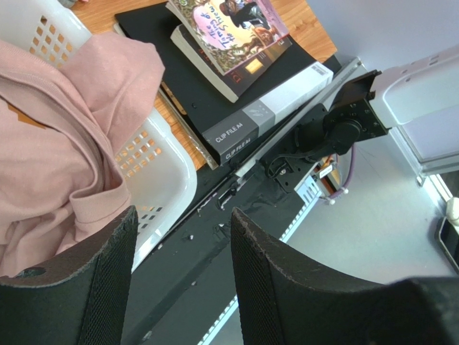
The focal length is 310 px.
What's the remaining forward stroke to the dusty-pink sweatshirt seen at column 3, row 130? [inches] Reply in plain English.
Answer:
For the fingertips to be even with the dusty-pink sweatshirt seen at column 3, row 130, the arm must advance 3.4in.
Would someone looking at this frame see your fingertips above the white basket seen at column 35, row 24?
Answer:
No.
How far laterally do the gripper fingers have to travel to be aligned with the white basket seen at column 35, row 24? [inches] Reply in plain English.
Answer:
The lateral move that lines the hand up with the white basket seen at column 35, row 24 is 5.4in left.
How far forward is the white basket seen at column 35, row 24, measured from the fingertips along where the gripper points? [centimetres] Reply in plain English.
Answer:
The forward offset of the white basket seen at column 35, row 24 from the gripper's fingertips along the gripper's axis is 20.4cm.
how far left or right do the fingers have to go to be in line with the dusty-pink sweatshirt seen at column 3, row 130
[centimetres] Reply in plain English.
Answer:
I need to move sideways to line up with the dusty-pink sweatshirt seen at column 3, row 130, and the move is 13.1cm left.
